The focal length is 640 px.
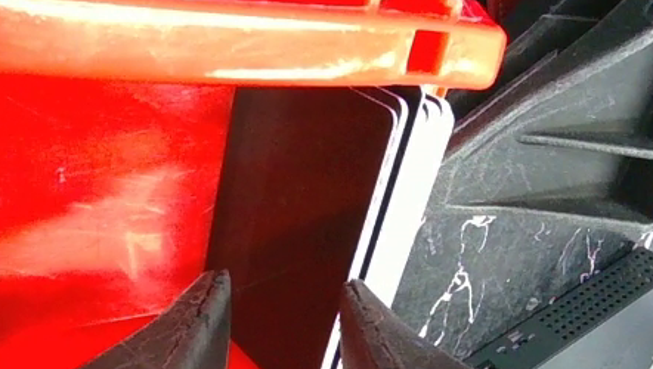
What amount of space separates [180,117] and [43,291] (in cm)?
6.0

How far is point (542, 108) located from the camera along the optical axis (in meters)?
0.17

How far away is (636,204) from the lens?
0.635 ft

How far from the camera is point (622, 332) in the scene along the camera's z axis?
1.153ft

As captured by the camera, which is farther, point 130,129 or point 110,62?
point 130,129

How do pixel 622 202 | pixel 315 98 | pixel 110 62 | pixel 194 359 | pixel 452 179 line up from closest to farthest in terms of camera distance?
pixel 110 62, pixel 194 359, pixel 315 98, pixel 452 179, pixel 622 202

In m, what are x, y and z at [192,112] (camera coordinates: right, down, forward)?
(-0.035, -0.019, 0.168)

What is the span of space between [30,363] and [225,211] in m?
0.07

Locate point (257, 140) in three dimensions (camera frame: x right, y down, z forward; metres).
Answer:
(-0.018, -0.011, 0.167)

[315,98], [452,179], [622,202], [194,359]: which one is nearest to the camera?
[194,359]

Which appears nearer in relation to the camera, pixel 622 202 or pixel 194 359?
pixel 194 359

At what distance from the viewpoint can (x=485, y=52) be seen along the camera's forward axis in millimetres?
105

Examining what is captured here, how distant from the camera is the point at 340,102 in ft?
0.46

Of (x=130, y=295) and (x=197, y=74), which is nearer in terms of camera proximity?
(x=197, y=74)

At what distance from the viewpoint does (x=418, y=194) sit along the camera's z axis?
0.480 feet

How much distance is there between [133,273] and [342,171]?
0.245 feet

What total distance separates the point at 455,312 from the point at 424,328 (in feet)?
0.06

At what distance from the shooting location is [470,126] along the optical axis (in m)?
0.17

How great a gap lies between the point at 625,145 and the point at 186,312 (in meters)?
0.13

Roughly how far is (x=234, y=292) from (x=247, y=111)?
0.05 metres

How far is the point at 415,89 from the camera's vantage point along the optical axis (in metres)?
0.13

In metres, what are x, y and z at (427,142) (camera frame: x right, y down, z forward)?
(0.022, -0.009, 0.140)

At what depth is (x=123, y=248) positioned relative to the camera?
17.6 cm
